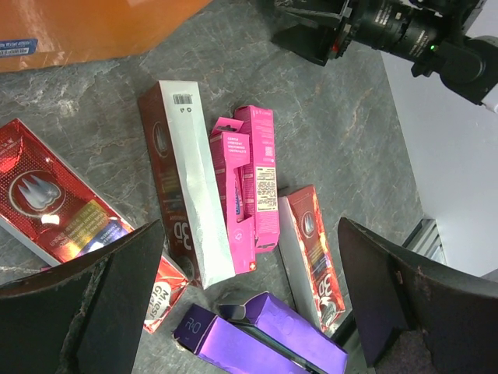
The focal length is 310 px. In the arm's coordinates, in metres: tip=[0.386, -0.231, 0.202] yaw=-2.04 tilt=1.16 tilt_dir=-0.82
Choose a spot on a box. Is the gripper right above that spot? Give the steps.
Box: at (170, 107)
Spot straight below the gripper: (131, 231)
Error right in the image ≈ 0.009 m
Error up in the image ≈ 0.109 m
Image right, in the arm's axes = (cos(yaw), sin(yaw)) = (cos(-2.04), sin(-2.04)) = (-0.452, -0.892)
Image up, in the arm's axes = (-sin(yaw), cos(yaw)) = (0.892, -0.452)
Move = error right * image right + error up * image up = 0.009 * (-0.452, -0.892) + 0.109 * (0.892, -0.452) = (0.093, -0.057) m
Target = tip + move = (0.386, -0.231) + (0.093, -0.057) = (0.479, -0.288) m
Length of the move = sqrt(0.093^2 + (-0.057)^2) = 0.109 m
Lined up (within 0.02 m)? 0.109 >= 0.02, so no
